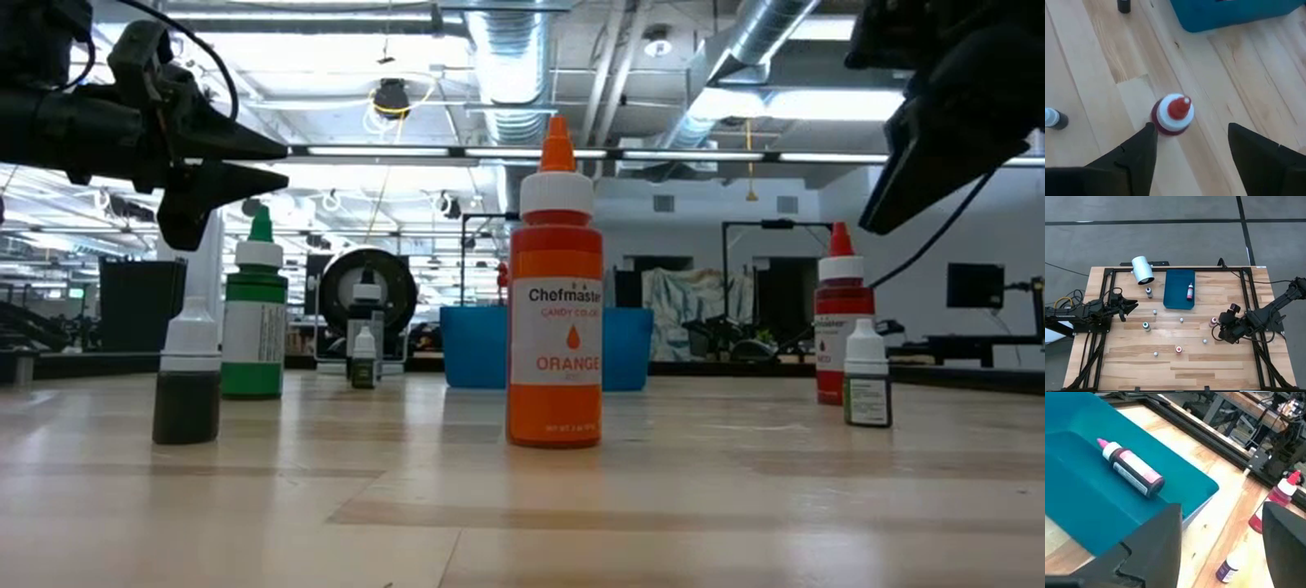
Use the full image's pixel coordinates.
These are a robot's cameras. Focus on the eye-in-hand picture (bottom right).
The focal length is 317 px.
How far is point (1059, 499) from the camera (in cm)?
30.1
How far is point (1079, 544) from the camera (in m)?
0.307
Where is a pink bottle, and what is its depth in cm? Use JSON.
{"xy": [1130, 467], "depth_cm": 43.3}
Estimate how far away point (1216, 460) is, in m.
0.725
